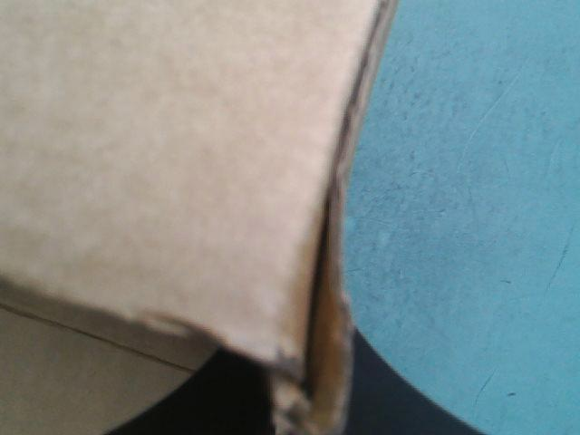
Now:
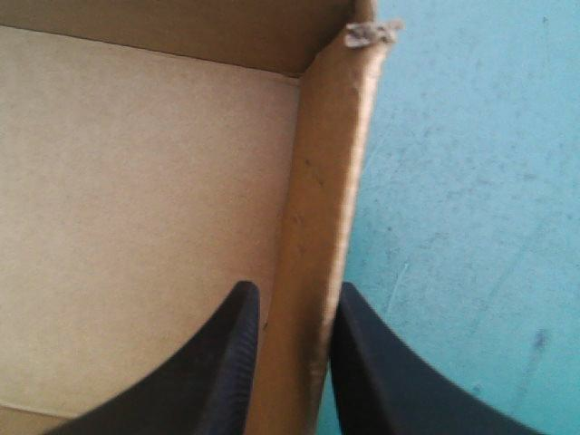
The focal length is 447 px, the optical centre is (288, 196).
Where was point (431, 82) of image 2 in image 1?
[571, 34]
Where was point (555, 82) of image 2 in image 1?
out of view
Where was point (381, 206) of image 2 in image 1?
[544, 110]
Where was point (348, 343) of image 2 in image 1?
on the gripper
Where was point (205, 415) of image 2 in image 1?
on the gripper
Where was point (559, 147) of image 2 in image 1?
out of view
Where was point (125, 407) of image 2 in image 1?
on the gripper
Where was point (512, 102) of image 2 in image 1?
out of view
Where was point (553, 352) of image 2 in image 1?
out of view
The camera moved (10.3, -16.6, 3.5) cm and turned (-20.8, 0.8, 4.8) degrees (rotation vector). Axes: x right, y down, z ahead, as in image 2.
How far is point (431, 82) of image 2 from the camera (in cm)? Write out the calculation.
Match in image 1: (571, 34)
Lens distortion: small
Without the rotation = (571, 34) rotated by (20.8, -0.8, -4.8) degrees = (606, -218)
Disparity in y = -218 - 82 = -300 px
Pixels from centre = -218 - 196 = -414 px
Depth = (focal length * move down - pixels from centre * move ahead) / disparity = (447 * (-16.6) - (-414) * 3.5) / (-300) = (-7420.2 - (-1449)) / (-300) = -5971.2 / (-300) = 19.9 cm
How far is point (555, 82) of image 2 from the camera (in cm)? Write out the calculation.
Match in image 1: out of view, so can't triangulate
Estimated depth ~ 20.1 cm
